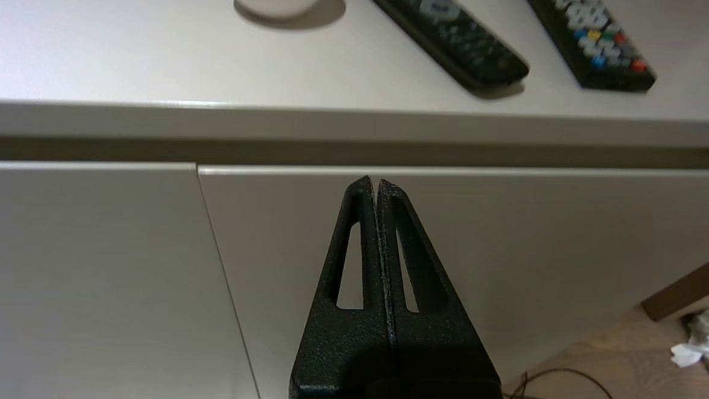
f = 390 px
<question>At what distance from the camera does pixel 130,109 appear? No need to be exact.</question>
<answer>20 centimeters</answer>
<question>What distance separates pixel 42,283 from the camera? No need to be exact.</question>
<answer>31 centimeters</answer>
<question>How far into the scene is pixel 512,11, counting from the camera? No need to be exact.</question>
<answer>33 centimeters</answer>
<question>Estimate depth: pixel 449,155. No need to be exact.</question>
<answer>27 centimeters</answer>
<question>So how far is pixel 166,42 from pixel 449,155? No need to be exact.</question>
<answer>19 centimeters</answer>
